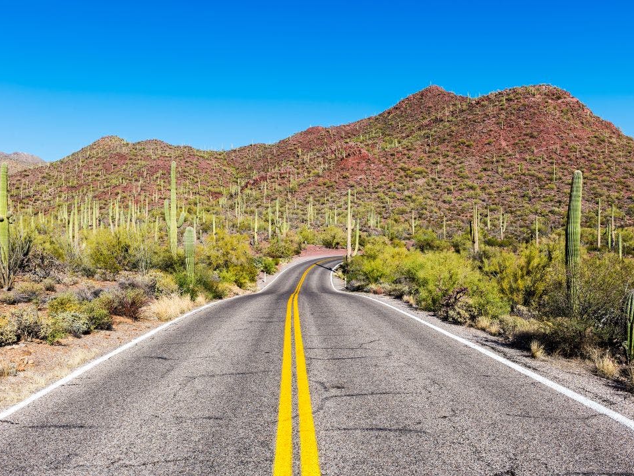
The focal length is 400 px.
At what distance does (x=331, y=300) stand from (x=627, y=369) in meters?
11.4

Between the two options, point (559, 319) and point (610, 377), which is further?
point (559, 319)

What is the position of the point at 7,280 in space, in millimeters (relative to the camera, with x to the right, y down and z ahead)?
(-10812, 1479, 14312)

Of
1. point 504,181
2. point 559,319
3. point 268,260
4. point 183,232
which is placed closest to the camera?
point 559,319

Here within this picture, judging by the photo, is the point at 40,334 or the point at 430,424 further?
the point at 40,334

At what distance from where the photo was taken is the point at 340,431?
3616 mm

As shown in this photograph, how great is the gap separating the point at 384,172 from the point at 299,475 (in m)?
75.8

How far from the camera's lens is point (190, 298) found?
598 inches

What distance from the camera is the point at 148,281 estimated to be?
15678 mm

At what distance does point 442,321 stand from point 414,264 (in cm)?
870

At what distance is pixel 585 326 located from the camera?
6.54 metres

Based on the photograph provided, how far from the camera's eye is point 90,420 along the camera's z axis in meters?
4.03

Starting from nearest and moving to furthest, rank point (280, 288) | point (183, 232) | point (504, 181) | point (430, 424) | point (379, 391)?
point (430, 424) → point (379, 391) → point (280, 288) → point (183, 232) → point (504, 181)

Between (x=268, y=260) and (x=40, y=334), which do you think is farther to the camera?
(x=268, y=260)

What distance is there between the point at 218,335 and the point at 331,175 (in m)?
72.7

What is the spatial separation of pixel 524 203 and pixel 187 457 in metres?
58.4

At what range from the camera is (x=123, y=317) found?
11.2 metres

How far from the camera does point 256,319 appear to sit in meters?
10.8

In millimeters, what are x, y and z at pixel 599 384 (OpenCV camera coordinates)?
(3592, 1863, 4996)

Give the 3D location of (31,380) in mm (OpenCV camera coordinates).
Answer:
(-4008, 2002, 5738)

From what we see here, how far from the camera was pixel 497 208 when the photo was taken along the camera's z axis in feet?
174

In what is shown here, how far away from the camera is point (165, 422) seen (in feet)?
12.9

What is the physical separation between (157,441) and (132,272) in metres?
19.6
